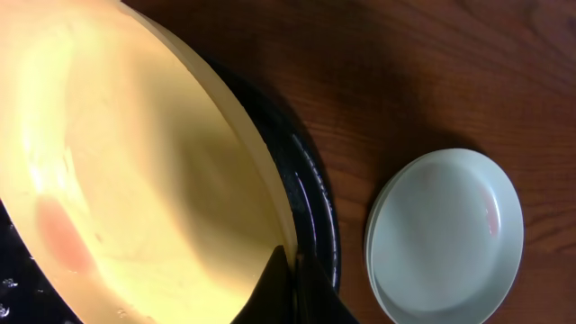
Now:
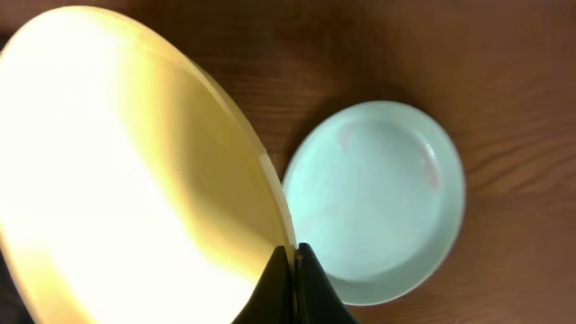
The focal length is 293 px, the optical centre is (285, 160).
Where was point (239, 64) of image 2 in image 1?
[347, 97]
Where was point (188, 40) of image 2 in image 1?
[309, 69]
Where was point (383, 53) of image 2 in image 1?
[462, 108]
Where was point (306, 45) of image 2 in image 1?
[402, 91]
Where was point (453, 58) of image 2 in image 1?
[515, 122]
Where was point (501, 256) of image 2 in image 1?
[545, 312]
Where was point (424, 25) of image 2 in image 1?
[495, 90]
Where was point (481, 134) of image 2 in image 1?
[533, 192]
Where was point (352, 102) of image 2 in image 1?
[432, 146]
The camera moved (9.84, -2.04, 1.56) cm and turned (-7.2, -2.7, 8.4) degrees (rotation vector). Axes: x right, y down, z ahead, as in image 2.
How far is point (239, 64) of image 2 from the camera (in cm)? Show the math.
Match in image 1: (347, 97)
Lens distortion: small
Without the rotation = (347, 97) rotated by (7.2, 2.7, -8.4) degrees = (351, 46)
Shift in x = 351 - 239 = 112 px
Pixels from centre = 351 - 285 = 66 px
Depth = (focal length * move right - pixels from centre * move ahead) / shift = (293 * 9.84 - 66 * 1.56) / 112 = (2883.12 - 102.96) / 112 = 2780.16 / 112 = 24.8 cm
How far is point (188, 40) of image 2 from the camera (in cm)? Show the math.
Match in image 1: (309, 69)
Lens distortion: small
Without the rotation = (309, 69) rotated by (7.2, 2.7, -8.4) degrees = (307, 23)
Shift in x = 307 - 188 = 119 px
Pixels from centre = 307 - 285 = 22 px
Depth = (focal length * move right - pixels from centre * move ahead) / shift = (293 * 9.84 - 22 * 1.56) / 119 = (2883.12 - 34.32) / 119 = 2848.8 / 119 = 23.9 cm
